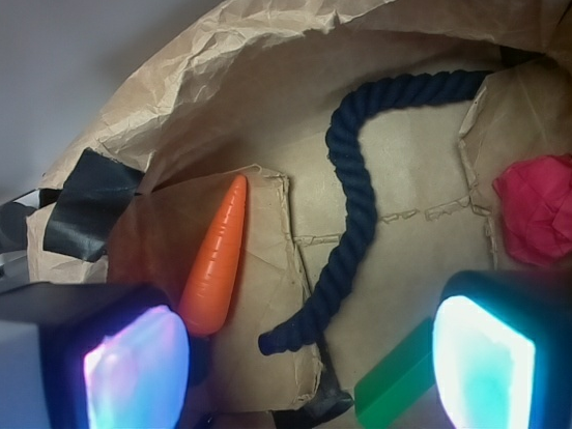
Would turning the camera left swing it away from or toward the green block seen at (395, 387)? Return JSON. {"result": "away from"}
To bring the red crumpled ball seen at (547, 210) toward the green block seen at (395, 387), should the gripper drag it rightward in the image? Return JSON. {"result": "no"}
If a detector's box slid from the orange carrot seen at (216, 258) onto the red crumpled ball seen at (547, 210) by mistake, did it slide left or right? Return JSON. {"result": "right"}
